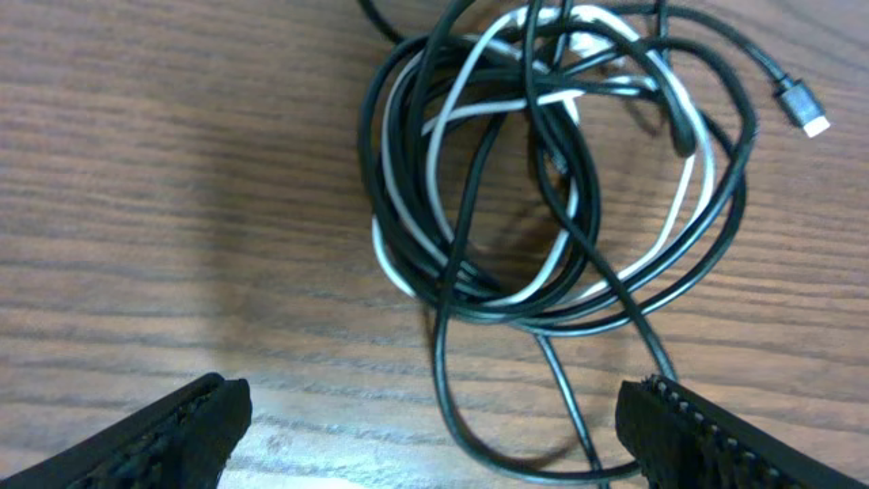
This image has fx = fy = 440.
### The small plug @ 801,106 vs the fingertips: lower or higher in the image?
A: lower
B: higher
B

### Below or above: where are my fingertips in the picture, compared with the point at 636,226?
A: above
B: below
B

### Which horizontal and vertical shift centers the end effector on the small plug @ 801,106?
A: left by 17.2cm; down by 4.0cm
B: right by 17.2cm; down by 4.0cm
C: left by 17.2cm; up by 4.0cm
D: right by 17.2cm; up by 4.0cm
D

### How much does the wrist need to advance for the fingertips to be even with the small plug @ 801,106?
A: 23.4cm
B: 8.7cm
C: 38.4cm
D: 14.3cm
D

